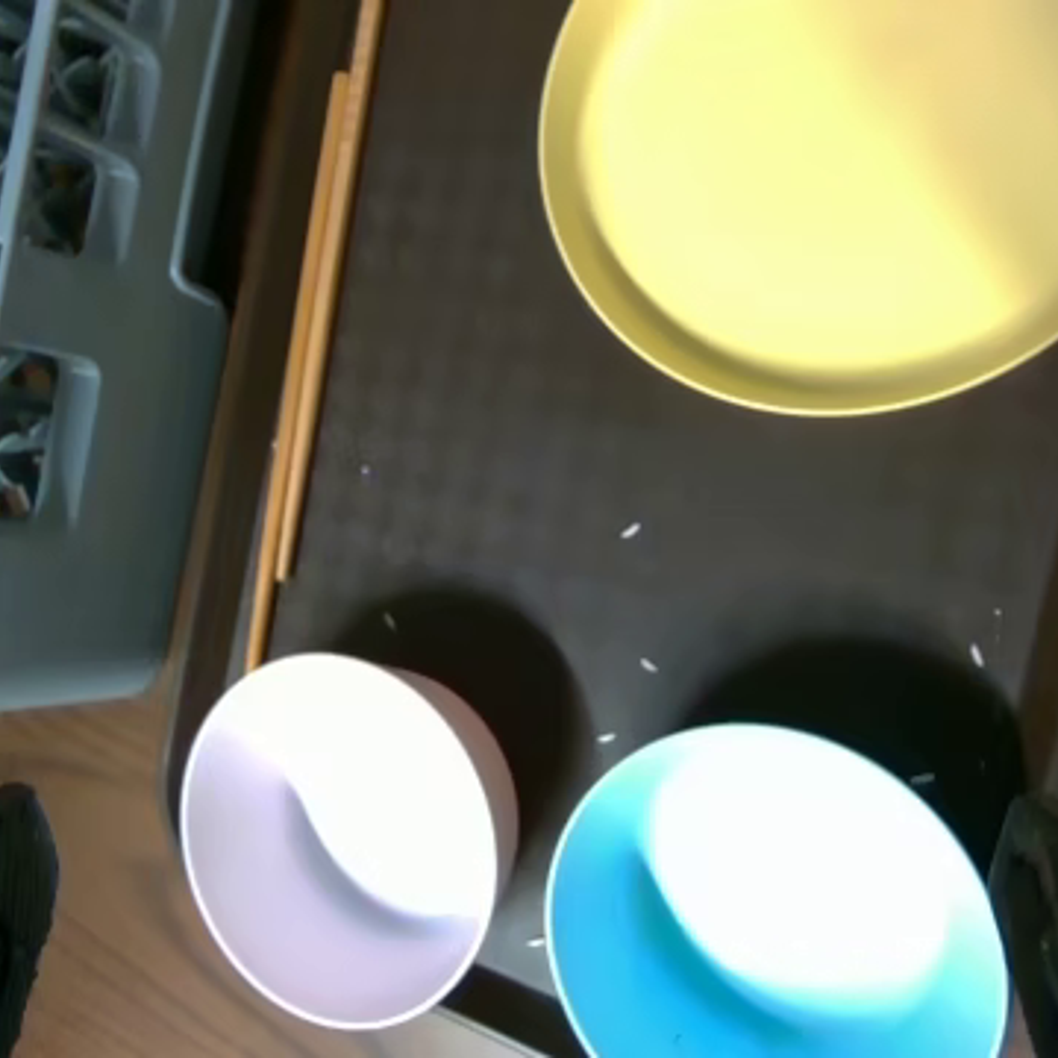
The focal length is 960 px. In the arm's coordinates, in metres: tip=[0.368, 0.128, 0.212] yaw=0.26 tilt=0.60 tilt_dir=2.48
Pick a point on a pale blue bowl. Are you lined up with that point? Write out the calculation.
Pale blue bowl: at (653, 997)
Spot straight below the gripper: (786, 664)
Offset right in the picture: about -0.036 m
Offset up in the picture: about -0.101 m
Picture right, in the arm's axes = (cos(yaw), sin(yaw)) = (cos(0.26), sin(0.26)) = (0.966, 0.257)
Picture up, in the arm's axes = (-sin(yaw), cos(yaw)) = (-0.257, 0.966)
Move = offset right * picture right + offset up * picture up = -0.036 * (0.966, 0.257) + (-0.101) * (-0.257, 0.966) = (-0.009, -0.107) m
New position = tip + move = (0.368, 0.128) + (-0.009, -0.107) = (0.359, 0.021) m
Distance to move = sqrt((-0.009)^2 + (-0.107)^2) = 0.107 m
Lined up (within 0.02 m)? 0.107 >= 0.02, so no
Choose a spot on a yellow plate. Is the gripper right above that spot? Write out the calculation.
Yellow plate: at (862, 180)
Spot straight below the gripper: (786, 664)
Offset right in the picture: about 0.025 m
Offset up in the picture: about 0.148 m
Picture right, in the arm's axes = (cos(yaw), sin(yaw)) = (cos(0.26), sin(0.26)) = (0.966, 0.257)
Picture up, in the arm's axes = (-sin(yaw), cos(yaw)) = (-0.257, 0.966)
Move = offset right * picture right + offset up * picture up = 0.025 * (0.966, 0.257) + 0.148 * (-0.257, 0.966) = (-0.014, 0.149) m
New position = tip + move = (0.368, 0.128) + (-0.014, 0.149) = (0.354, 0.277) m
Distance to move = sqrt((-0.014)^2 + 0.149^2) = 0.150 m
Lined up (within 0.02 m)? 0.150 >= 0.02, so no
